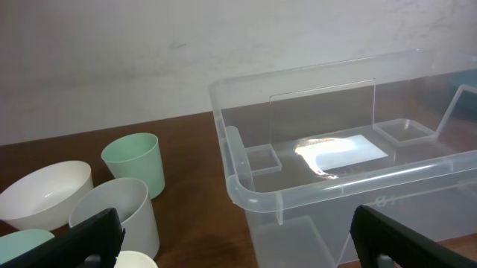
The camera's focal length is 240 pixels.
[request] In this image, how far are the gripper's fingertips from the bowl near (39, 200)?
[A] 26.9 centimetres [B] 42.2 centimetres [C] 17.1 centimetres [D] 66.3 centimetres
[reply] B
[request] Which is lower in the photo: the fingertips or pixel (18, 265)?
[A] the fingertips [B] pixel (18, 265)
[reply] B
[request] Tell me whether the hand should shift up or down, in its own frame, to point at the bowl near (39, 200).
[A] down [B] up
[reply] A
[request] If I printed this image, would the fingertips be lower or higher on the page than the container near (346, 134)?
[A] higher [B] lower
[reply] B
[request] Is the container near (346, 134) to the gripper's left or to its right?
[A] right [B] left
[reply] A
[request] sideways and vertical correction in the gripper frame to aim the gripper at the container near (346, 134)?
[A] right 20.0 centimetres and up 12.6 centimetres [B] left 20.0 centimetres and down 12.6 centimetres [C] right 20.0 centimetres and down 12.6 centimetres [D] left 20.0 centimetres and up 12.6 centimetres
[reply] C
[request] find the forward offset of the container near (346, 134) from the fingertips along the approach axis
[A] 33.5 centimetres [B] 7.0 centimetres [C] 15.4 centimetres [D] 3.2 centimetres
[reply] A
